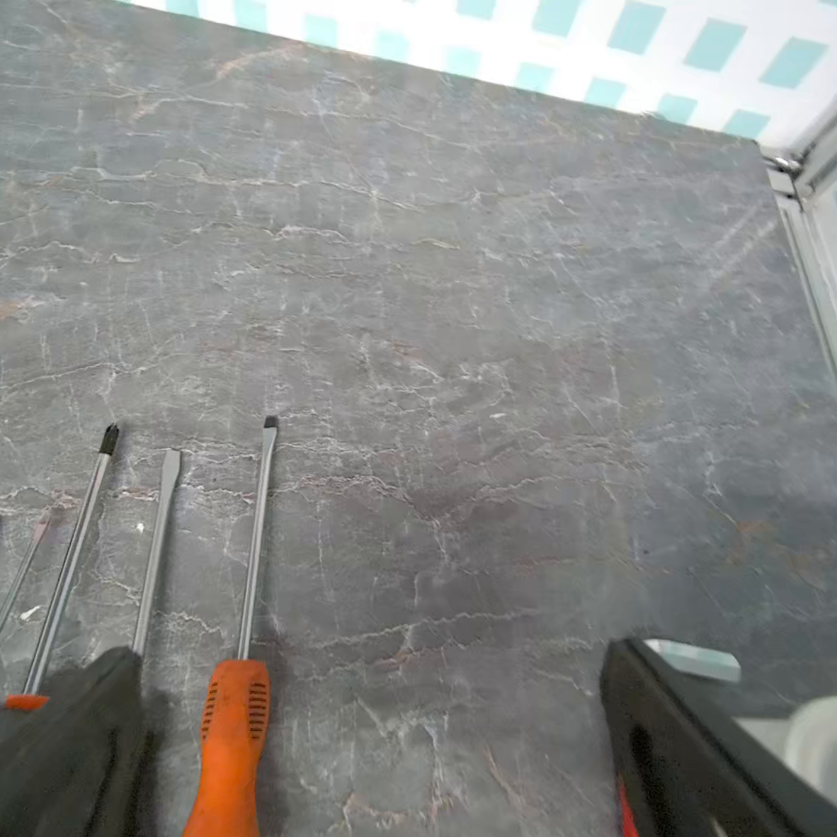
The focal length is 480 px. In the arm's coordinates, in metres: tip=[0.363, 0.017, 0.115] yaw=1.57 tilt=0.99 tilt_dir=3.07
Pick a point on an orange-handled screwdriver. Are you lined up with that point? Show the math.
Orange-handled screwdriver: pixel (229, 735)
Going straight down, the gripper lands at: (344, 694)
Offset right in the picture ~ -0.039 m
Offset up in the picture ~ -0.012 m
Picture right, in the arm's axes = (cos(yaw), sin(yaw)) = (cos(1.57), sin(1.57)) = (0.001, 1.000)
Picture up, in the arm's axes = (-sin(yaw), cos(yaw)) = (-1.000, 0.001)
Move = offset right * picture right + offset up * picture up = -0.039 * (0.001, 1.000) + (-0.012) * (-1.000, 0.001) = (0.012, -0.039) m
New position = tip + move = (0.363, 0.017) + (0.012, -0.039) = (0.375, -0.022) m
Length of the move = sqrt(0.012**2 + (-0.039)**2) = 0.041 m
Lined up (within 0.02 m)? 0.041 >= 0.02, so no
